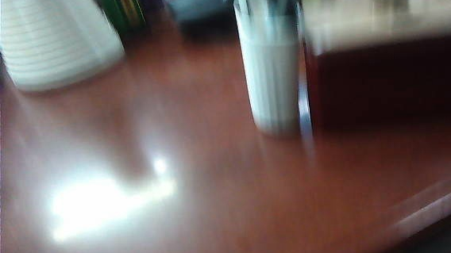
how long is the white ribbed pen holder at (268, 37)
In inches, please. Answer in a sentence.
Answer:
A ruler laid along the white ribbed pen holder at (268, 37) would read about 4.3 in.
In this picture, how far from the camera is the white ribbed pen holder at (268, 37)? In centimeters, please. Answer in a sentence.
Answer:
The white ribbed pen holder at (268, 37) has a depth from the camera of 28.2 cm.
